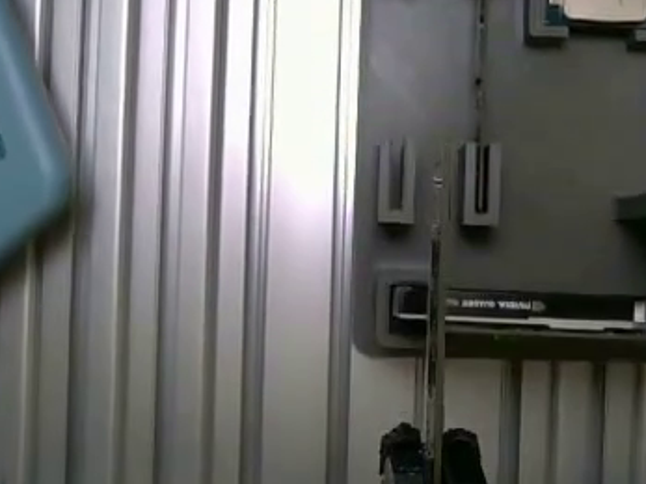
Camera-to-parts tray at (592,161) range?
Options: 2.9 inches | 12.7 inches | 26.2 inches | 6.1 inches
12.7 inches
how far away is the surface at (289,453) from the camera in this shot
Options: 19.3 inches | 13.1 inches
13.1 inches
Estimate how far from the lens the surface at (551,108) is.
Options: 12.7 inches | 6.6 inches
12.7 inches
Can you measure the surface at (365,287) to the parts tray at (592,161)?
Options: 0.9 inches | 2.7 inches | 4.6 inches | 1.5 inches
4.6 inches
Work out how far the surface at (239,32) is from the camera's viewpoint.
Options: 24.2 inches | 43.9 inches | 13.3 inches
13.3 inches
